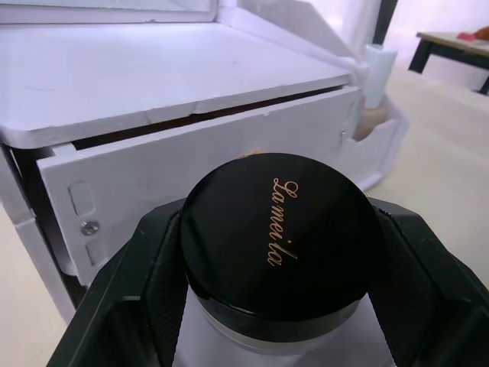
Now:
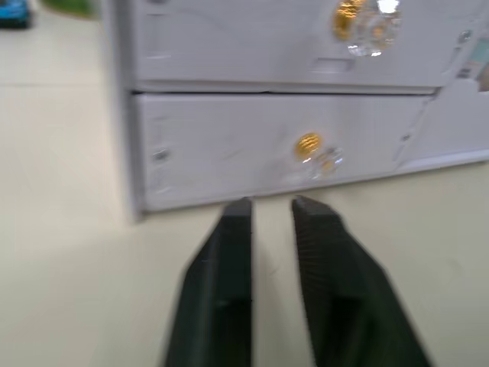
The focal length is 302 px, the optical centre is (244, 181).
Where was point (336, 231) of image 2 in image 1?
on the gripper
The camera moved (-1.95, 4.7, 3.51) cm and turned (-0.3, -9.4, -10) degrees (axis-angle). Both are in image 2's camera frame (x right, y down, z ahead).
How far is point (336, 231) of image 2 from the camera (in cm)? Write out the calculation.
Match in image 1: it moves with the camera, so can't triangulate
Depth by eye ≈ 7.7 cm
